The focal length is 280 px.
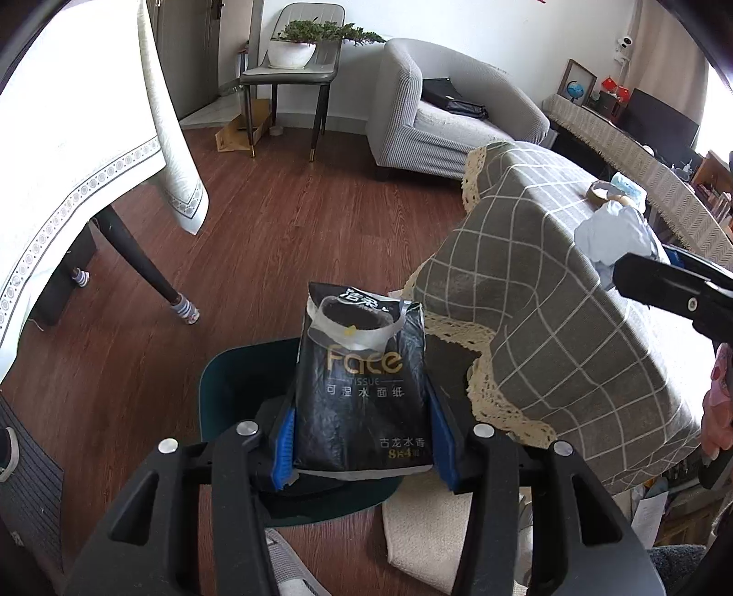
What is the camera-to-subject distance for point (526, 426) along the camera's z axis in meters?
0.211

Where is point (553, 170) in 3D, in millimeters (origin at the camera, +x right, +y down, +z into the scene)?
(244, -171, 272)

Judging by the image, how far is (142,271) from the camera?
42.6 cm

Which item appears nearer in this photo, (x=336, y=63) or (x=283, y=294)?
(x=283, y=294)

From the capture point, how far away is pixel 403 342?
4.20 inches

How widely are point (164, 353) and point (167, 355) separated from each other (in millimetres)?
14

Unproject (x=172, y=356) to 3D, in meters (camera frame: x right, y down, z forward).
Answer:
(-0.470, 0.130, 0.565)

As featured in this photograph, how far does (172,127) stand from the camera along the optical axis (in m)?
0.271

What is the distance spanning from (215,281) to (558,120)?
1897 mm

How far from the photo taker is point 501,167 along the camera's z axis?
25.6 centimetres

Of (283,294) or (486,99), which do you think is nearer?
(283,294)

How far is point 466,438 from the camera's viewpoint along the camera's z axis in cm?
7.5

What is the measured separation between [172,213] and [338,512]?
1.651ft

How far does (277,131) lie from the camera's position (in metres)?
1.325

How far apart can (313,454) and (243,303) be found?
2.234 feet

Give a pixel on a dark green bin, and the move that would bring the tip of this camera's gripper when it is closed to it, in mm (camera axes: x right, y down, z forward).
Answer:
[229,390], offset (-191, 88, 225)

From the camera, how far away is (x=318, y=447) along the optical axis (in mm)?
84
